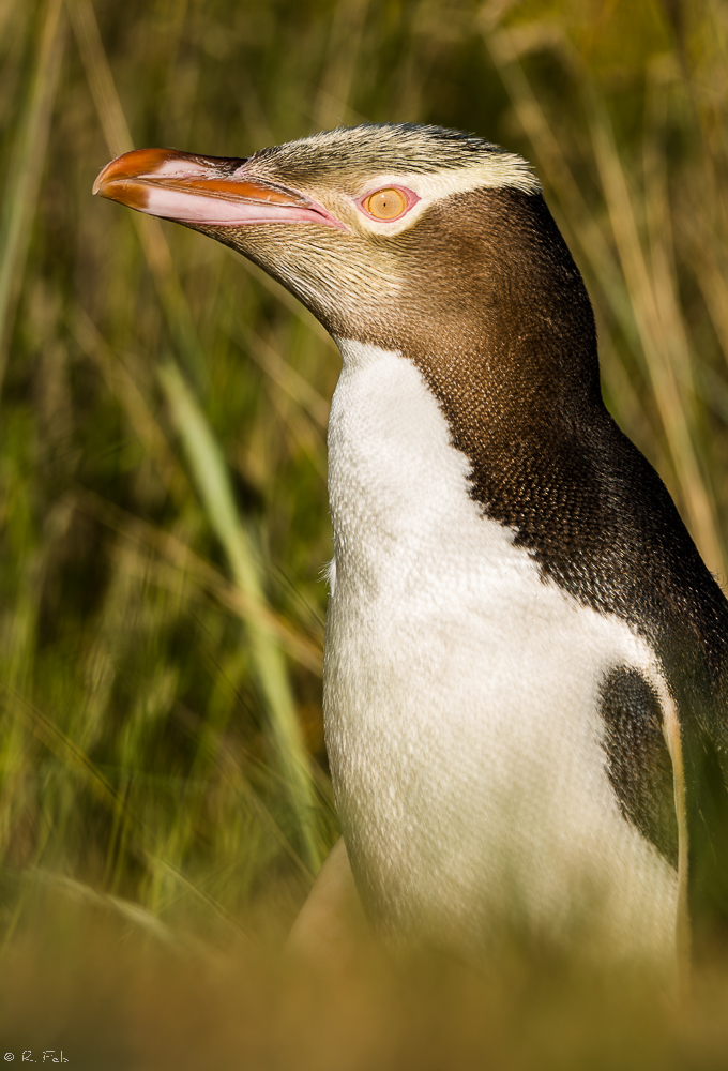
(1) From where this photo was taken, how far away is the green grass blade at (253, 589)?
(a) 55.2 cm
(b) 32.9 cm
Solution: (a)
